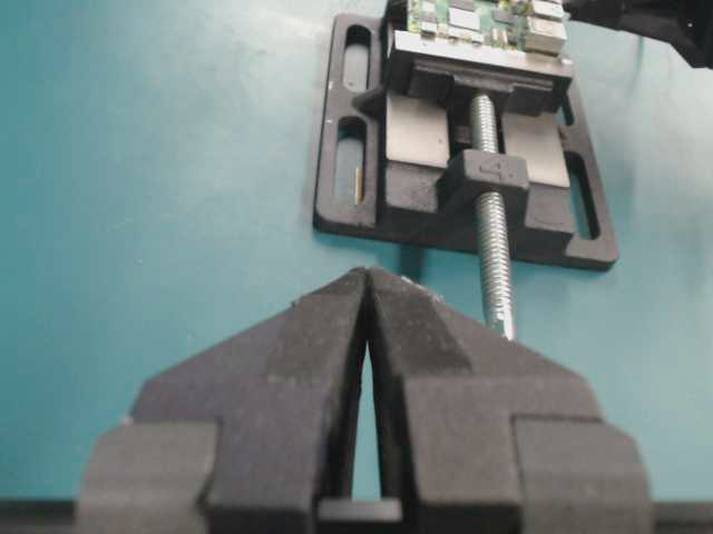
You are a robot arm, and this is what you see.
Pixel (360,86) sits 17.9 inches from the camera.
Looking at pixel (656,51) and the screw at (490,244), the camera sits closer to the screw at (490,244).
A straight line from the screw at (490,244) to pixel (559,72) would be 5.3 inches long.
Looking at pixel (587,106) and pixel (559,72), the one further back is pixel (587,106).
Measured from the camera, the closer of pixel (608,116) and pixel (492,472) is pixel (492,472).
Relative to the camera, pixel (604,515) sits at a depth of 2.6 inches.
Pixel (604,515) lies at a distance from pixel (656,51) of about 21.9 inches.
